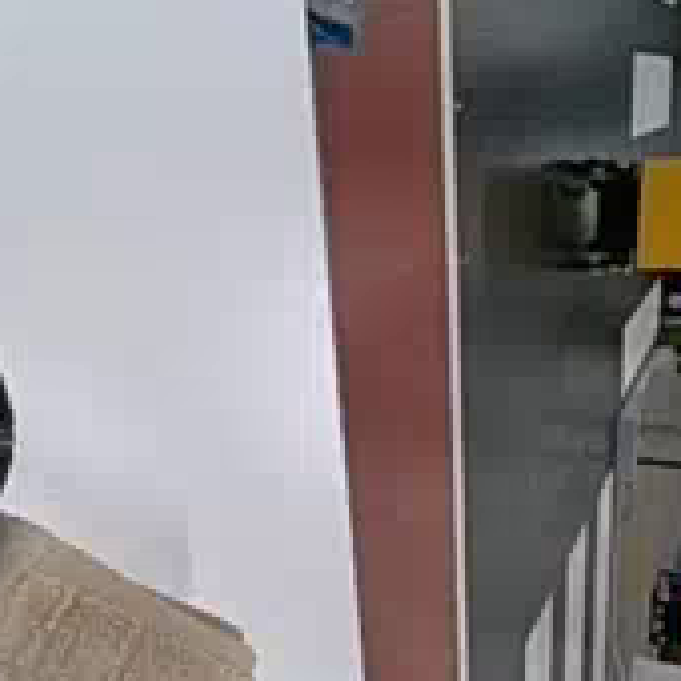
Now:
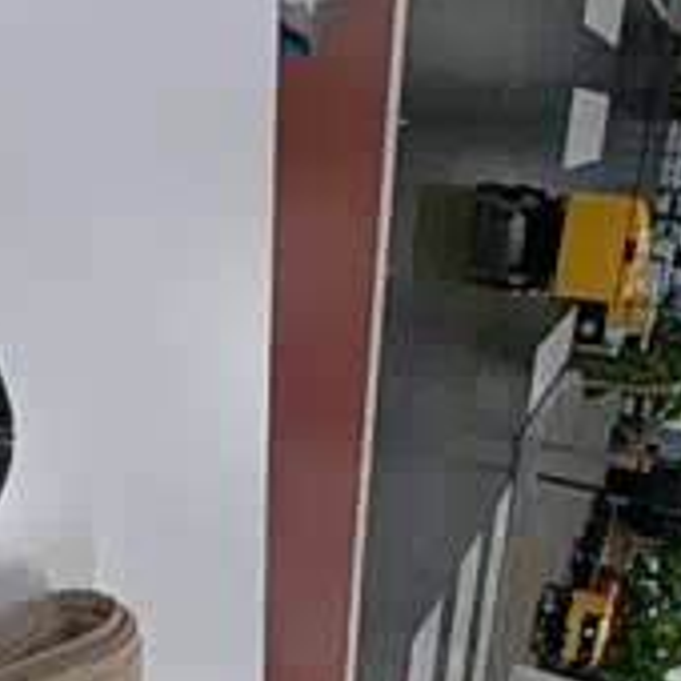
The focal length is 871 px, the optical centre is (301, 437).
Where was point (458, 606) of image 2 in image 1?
[569, 604]
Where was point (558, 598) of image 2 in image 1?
[674, 585]
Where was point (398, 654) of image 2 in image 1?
[511, 659]
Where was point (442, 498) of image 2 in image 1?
[540, 492]
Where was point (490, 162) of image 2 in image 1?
[554, 140]
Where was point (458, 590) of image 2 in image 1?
[567, 587]
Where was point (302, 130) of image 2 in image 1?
[354, 126]
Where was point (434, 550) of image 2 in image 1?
[537, 546]
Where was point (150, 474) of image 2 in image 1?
[194, 487]
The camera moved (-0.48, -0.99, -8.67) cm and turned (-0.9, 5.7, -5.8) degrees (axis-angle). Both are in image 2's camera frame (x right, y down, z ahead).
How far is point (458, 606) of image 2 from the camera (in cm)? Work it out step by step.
In image 1: (569, 604)
Lens distortion: small
Without the rotation = (569, 604) rotated by (0.9, -5.7, 5.8) degrees = (459, 607)
Shift in x = 459 - 458 = 1 px, too small to triangulate
Depth ≈ 549.0 cm
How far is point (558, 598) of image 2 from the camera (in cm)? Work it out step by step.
In image 1: (674, 585)
Lens distortion: small
Without the rotation = (674, 585) rotated by (0.9, -5.7, 5.8) degrees = (559, 597)
Shift in x = 559 - 558 = 1 px, too small to triangulate
Depth ≈ 905.1 cm
